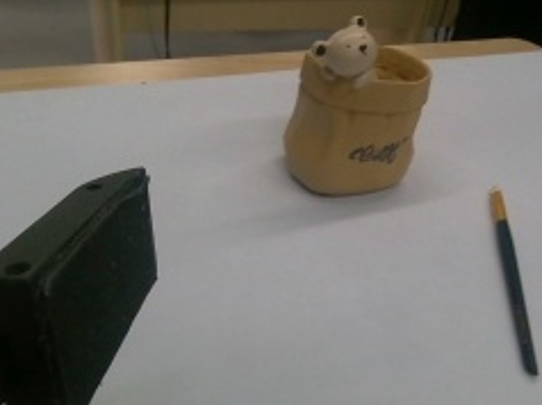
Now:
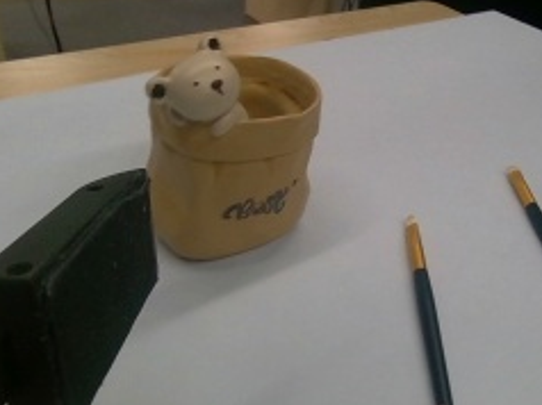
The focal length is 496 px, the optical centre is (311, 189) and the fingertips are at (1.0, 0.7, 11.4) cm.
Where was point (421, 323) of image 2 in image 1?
[500, 254]
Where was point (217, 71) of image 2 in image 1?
[363, 39]
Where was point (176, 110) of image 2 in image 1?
[329, 67]
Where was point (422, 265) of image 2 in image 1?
[503, 217]
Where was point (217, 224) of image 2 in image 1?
[344, 163]
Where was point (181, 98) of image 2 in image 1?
[335, 57]
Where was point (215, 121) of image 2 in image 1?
[356, 77]
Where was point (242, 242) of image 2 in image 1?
[359, 184]
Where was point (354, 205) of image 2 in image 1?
[447, 175]
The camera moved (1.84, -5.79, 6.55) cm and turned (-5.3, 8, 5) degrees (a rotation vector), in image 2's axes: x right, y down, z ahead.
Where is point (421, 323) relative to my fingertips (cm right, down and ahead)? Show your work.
Same point in image 1: (500, 254)
Lens distortion: small
Without the rotation = (500, 254) rotated by (5.3, -8, -5) degrees = (426, 193)
Parallax in y = 193 - 323 = -130 px
Pixels from centre = 193 - 189 = 4 px
Depth = (focal length * move down - pixels from centre * move ahead) / parallax = (496 * (-5.79) - 4 * 6.55) / (-130) = (-2871.84 - 26.2) / (-130) = -2898.04 / (-130) = 22.3 cm
Right of the camera = (x - centre x) * depth / focal length = (421 - 311) * 22.3 / 496 = 4.9 cm
Down from the camera = (y - centre y) * depth / focal length = (323 - 189) * 22.3 / 496 = 6.0 cm
From the fingertips = (right, down, depth) - fingertips = (4.9, 6.0, 22.3) - (1.0, 0.7, 11.4) = (3.9, 5.3, 10.9) cm
Between the fingers? no
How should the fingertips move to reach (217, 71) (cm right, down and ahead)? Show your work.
Same point in image 1: (363, 39)
Lens distortion: small
Without the rotation = (363, 39) rotated by (5.3, -8, -5) degrees = (278, -13)
Parallax in y = -13 - 71 = -84 px
Pixels from centre = -13 - 189 = -202 px
Depth = (focal length * move down - pixels from centre * move ahead) / parallax = (496 * (-5.79) - (-202) * 6.55) / (-84) = (-2871.84 - (-1323.1)) / (-84) = -1548.74 / (-84) = 18.4 cm
Right of the camera = (x - centre x) * depth / focal length = (217 - 311) * 18.4 / 496 = -3.5 cm
Down from the camera = (y - centre y) * depth / focal length = (71 - 189) * 18.4 / 496 = -4.4 cm
From the fingertips = (right, down, depth) - fingertips = (-3.5, -4.4, 18.4) - (1.0, 0.7, 11.4) = (-4.5, -5.1, 7.0) cm
Between the fingers? no
